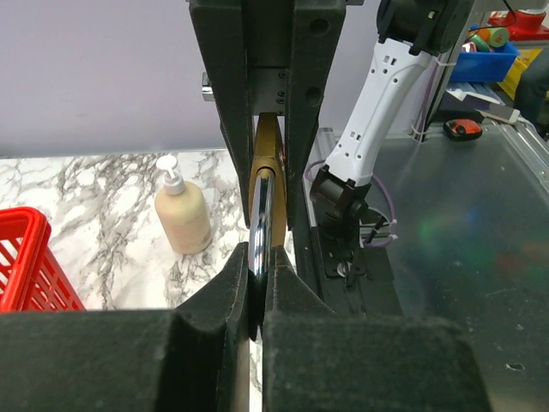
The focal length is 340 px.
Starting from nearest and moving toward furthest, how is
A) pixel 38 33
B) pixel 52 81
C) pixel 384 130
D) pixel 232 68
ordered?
1. pixel 232 68
2. pixel 384 130
3. pixel 38 33
4. pixel 52 81

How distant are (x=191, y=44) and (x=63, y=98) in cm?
31.4

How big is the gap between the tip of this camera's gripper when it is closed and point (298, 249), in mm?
462

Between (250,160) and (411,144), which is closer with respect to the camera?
(250,160)

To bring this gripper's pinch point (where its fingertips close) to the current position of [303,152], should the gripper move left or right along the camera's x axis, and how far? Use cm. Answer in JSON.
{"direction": "right", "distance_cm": 2.1}

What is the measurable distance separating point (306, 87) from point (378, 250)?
19.20 inches

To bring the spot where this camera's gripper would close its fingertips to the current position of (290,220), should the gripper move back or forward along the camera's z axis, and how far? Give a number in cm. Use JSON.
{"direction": "forward", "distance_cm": 5.5}

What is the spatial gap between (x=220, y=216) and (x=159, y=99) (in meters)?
0.303

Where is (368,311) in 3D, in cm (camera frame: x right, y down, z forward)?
(14.4, 15.8, 52.5)

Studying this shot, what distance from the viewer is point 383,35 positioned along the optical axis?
41.7cm

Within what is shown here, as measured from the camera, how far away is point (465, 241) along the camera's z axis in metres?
0.615

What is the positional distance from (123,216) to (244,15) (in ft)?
1.940

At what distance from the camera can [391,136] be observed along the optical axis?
815 mm

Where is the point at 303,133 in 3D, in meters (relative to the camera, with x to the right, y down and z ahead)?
(0.014, -0.040, 0.175)

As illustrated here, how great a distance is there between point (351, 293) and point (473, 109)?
0.615 m

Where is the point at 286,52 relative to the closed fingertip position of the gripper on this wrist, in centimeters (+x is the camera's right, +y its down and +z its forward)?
(1.1, -9.6, 1.6)

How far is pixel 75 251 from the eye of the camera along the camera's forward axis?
60.0 centimetres

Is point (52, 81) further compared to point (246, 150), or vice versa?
point (52, 81)

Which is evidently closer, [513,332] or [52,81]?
[513,332]

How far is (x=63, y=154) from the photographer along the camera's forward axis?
826 millimetres

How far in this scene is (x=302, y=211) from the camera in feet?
2.183

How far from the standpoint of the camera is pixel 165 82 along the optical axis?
70.3 cm

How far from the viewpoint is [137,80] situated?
0.696 metres

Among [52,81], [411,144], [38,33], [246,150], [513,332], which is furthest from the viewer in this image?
[411,144]

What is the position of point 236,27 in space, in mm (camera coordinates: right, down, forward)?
(-17, -76, 140)

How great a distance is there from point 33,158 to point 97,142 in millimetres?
139

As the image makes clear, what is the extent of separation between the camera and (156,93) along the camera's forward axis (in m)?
0.721
